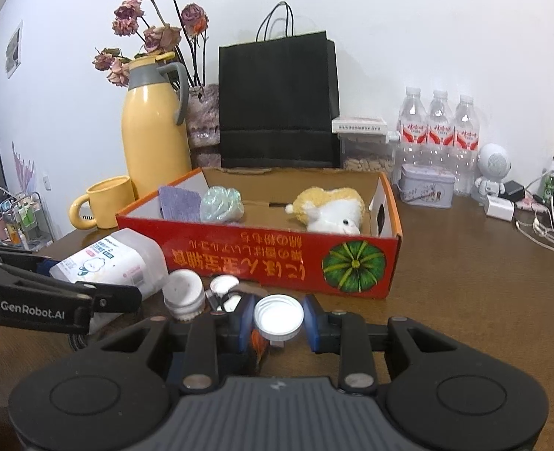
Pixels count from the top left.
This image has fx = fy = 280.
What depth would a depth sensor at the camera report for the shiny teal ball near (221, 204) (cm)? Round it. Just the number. 40
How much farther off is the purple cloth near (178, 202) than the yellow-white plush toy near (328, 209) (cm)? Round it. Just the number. 9
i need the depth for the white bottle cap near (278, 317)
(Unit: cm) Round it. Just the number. 12
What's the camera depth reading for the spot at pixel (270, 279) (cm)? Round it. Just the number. 28
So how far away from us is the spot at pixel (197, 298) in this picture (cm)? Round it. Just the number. 24
